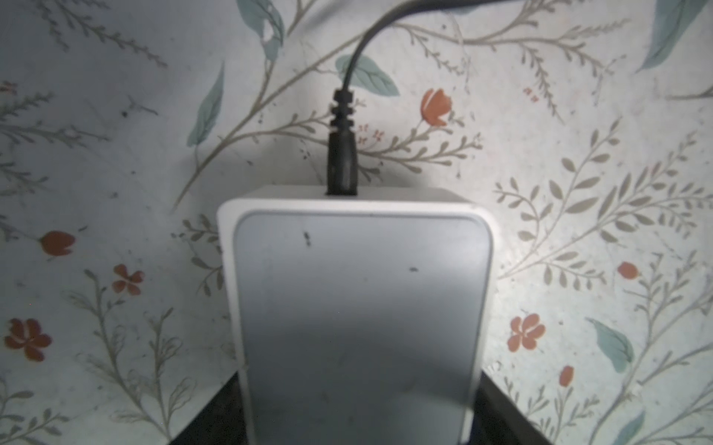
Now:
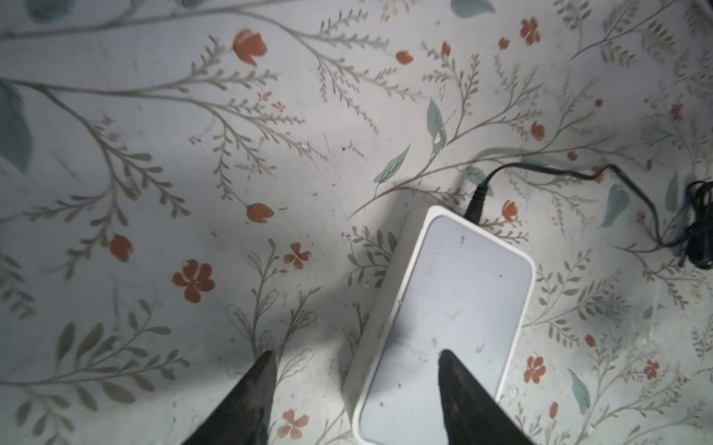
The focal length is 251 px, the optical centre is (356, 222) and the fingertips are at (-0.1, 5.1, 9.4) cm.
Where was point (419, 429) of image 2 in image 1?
out of view
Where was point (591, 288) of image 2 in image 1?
[625, 187]
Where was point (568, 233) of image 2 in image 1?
[565, 107]
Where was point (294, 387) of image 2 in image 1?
[190, 418]
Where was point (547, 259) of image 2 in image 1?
[525, 166]
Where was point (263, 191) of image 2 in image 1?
[48, 215]
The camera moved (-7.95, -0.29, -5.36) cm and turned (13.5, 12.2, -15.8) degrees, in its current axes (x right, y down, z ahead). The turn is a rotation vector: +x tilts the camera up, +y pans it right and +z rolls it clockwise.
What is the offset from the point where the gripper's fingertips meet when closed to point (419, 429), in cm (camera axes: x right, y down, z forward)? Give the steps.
Same point in image 1: out of view, so can't triangulate
Depth ≈ 11.6 cm
Right of the camera ≈ 2.9 cm
Down from the camera ≈ 9.0 cm
Offset = (right, down, depth) - fingertips = (2.9, 9.0, 11.6) - (-0.1, 5.1, 9.4) = (3.0, 3.9, 2.2) cm
Between the fingers? no
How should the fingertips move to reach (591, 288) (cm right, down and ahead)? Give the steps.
Same point in image 1: (625, 187)
Lens distortion: small
Corrected for the turn = (625, 187) rotated by (-13.5, -12.2, 15.8) degrees = (528, 304)
Shift in x = 528 - 591 = -63 px
Pixels from centre = 528 - 356 = 172 px
Depth = (focal length × move right - pixels from centre × move ahead) / shift = (251 × (-7.95) - 172 × (-5.36)) / (-63) = (-1995.45 - (-921.92)) / (-63) = -1073.53 / (-63) = 17.0 cm
Right of the camera ≈ 16.0 cm
Down from the camera ≈ 4.2 cm
Offset = (right, down, depth) - fingertips = (16.0, 4.2, 17.0) - (-0.1, 5.1, 9.4) = (16.1, -0.9, 7.6) cm
Between the fingers? no
